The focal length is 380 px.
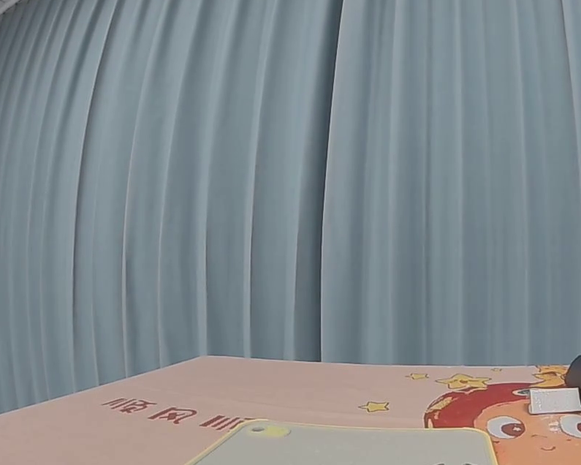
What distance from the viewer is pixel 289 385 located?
549mm

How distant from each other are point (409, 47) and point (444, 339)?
0.977 meters

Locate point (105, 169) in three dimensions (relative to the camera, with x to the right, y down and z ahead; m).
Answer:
(-0.820, -0.279, 1.719)

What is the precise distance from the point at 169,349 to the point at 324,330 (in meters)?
0.668

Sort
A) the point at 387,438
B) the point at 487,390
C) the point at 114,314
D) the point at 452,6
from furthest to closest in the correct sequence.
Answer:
the point at 114,314 → the point at 452,6 → the point at 487,390 → the point at 387,438

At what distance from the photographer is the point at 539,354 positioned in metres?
0.906

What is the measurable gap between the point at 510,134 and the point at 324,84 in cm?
65.1

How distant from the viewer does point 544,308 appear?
3.021 ft

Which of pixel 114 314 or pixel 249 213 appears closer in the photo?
pixel 249 213

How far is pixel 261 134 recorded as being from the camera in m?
1.369

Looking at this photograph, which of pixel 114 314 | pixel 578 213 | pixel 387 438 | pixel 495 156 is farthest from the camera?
pixel 114 314

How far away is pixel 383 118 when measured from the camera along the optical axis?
3.986 ft

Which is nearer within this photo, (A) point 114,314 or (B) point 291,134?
(B) point 291,134

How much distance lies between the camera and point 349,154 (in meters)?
1.234

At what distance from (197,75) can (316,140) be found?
2.111 feet

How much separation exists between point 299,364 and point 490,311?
0.643 m

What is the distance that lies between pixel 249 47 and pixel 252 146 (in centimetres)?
43.7

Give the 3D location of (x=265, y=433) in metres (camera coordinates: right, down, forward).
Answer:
(-0.035, 0.196, 0.364)

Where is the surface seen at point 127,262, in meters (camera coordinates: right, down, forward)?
(-0.663, 0.108, 1.589)

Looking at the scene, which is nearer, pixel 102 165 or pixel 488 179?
pixel 488 179

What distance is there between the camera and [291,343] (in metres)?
1.203

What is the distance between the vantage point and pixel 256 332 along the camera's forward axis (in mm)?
1292

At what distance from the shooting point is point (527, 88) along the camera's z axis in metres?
1.024
